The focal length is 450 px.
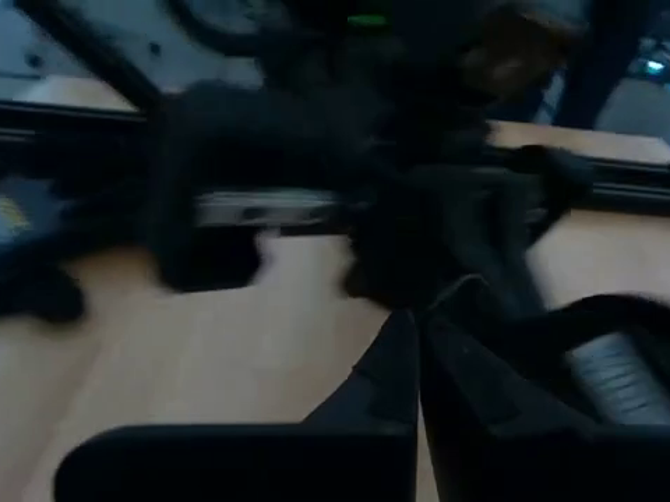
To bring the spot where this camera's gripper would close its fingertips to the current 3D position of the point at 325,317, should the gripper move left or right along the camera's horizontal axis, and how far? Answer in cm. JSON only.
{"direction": "left", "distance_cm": 2.5}

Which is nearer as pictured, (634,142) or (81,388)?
(81,388)

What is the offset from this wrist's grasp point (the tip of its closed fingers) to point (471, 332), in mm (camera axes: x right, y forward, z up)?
(22, 31, -7)

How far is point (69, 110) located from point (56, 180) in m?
0.141

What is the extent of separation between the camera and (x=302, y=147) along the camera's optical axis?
5.11 inches

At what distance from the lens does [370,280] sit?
15.6cm

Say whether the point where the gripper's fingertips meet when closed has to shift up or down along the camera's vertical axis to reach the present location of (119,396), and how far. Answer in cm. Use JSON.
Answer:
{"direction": "down", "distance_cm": 5.5}

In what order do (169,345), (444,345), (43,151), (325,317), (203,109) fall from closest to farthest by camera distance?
1. (444,345)
2. (203,109)
3. (169,345)
4. (325,317)
5. (43,151)

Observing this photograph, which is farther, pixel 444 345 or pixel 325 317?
pixel 325 317

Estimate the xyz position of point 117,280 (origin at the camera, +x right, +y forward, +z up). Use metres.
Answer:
(-0.138, 0.302, -0.019)

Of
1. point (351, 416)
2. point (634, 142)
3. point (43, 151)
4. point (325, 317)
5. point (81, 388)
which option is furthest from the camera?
point (634, 142)

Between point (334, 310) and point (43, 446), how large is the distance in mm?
161

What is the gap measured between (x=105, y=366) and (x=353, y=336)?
137 millimetres

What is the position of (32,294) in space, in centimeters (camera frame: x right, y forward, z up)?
(-17.3, 27.5, -2.5)

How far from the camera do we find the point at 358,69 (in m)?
0.166

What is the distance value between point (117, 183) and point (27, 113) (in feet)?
0.563

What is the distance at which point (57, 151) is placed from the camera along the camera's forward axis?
13.08 inches

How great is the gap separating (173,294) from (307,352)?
0.095 metres

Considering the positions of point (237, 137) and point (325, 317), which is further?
point (325, 317)

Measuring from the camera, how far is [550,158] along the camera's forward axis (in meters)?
0.185

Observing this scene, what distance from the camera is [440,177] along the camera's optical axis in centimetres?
14.5

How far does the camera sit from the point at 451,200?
143 mm

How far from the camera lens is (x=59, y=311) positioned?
27.2 cm

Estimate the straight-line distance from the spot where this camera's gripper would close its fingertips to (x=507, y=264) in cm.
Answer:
5.2

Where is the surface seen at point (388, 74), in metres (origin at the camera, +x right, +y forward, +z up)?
(0.020, 0.162, 0.063)

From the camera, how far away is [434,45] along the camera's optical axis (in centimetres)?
15.1

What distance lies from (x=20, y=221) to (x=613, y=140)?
598 millimetres
